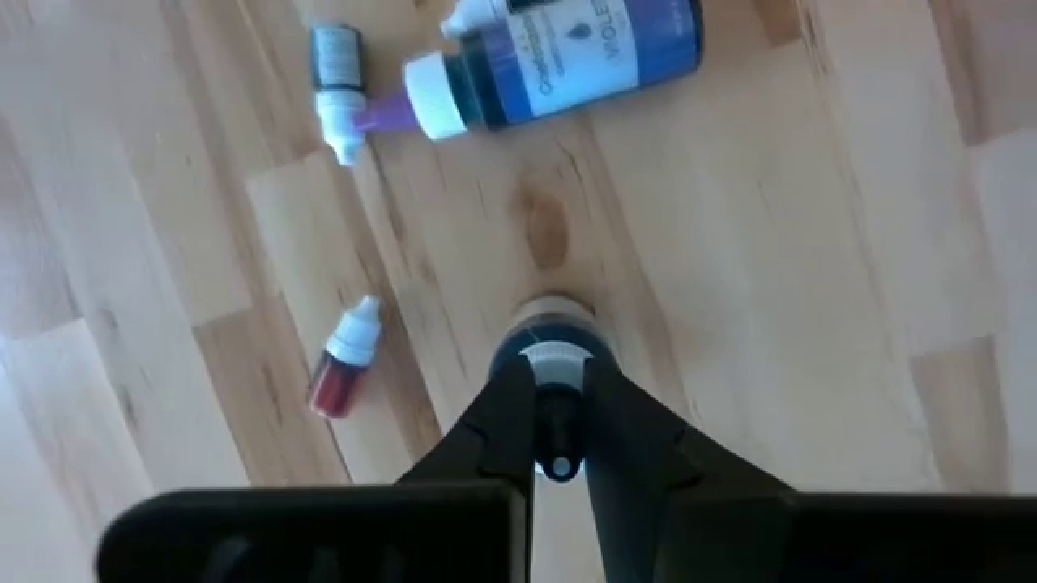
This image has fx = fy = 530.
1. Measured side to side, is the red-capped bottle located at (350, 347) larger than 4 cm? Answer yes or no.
No
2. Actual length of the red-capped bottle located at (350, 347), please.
4.9 cm
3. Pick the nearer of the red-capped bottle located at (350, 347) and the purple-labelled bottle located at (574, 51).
The purple-labelled bottle
